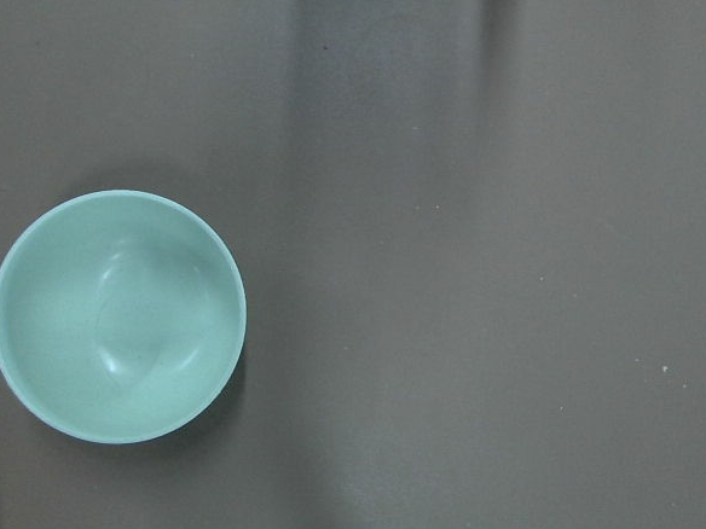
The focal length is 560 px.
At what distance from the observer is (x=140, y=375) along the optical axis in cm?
34.6

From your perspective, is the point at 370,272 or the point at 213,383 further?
the point at 370,272

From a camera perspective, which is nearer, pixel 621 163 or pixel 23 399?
pixel 23 399

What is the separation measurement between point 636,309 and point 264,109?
27.6cm

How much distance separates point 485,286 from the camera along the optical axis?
1.190 feet

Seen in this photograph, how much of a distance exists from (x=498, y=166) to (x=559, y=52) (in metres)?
0.09

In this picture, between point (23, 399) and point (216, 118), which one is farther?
point (216, 118)

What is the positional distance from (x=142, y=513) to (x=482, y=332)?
243 mm

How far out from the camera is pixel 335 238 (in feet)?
1.18

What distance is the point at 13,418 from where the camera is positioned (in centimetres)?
34.8

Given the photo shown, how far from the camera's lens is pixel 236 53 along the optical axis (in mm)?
358

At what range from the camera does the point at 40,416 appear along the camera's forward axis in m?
0.30

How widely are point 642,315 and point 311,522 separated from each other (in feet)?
0.83

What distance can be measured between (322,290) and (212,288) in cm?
6.8

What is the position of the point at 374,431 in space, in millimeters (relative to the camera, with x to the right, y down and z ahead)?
(14, 107, 358)

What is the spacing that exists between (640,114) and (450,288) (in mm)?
172

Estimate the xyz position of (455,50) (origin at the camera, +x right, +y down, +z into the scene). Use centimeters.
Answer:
(6.7, -14.1, 36.5)

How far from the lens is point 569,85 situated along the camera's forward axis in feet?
1.21

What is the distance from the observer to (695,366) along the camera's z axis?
0.37 meters

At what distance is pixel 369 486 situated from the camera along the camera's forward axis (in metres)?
0.36

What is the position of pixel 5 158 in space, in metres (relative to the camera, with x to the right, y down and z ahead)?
(-0.218, -0.066, 0.351)
